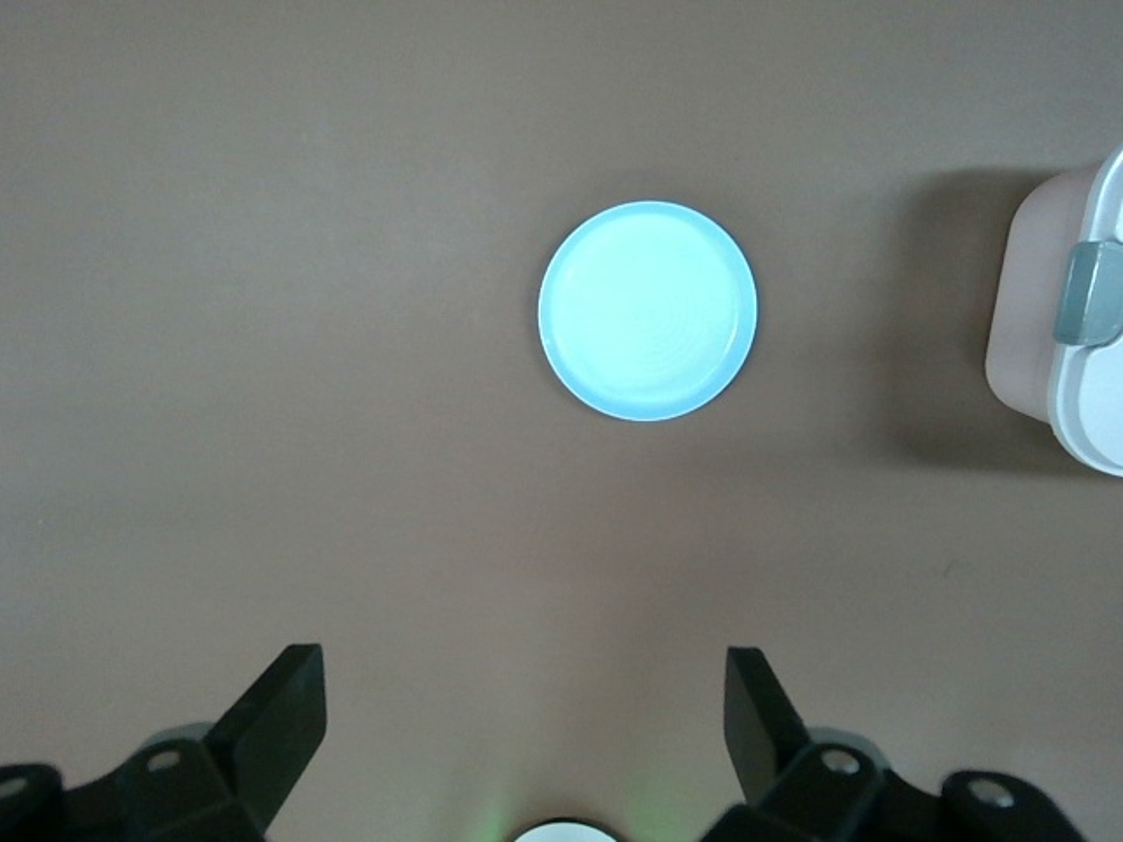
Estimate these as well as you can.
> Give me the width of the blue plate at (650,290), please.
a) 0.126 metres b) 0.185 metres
b
